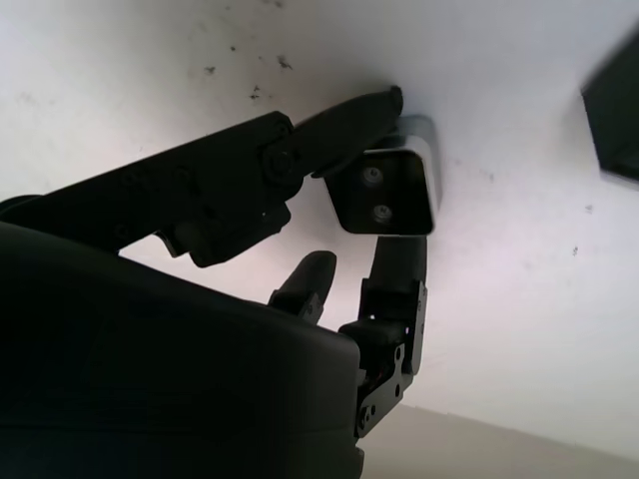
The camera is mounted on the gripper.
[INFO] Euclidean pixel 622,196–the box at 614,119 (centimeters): 7
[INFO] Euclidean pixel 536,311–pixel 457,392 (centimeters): 27
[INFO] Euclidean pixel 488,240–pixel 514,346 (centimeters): 16
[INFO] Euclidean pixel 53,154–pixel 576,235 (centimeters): 29
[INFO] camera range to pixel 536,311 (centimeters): 26
